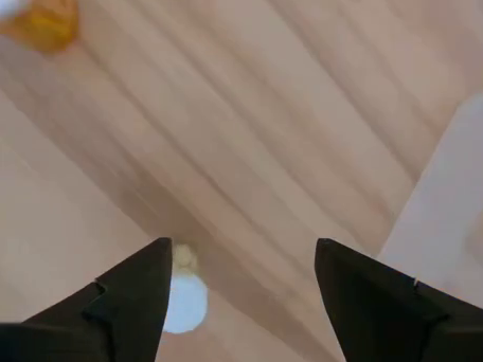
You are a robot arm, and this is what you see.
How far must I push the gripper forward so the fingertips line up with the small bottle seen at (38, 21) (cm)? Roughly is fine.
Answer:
8 centimeters
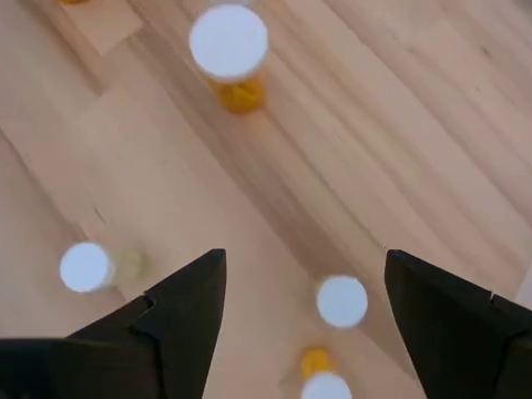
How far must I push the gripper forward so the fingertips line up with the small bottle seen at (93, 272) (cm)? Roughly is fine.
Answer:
7 centimeters
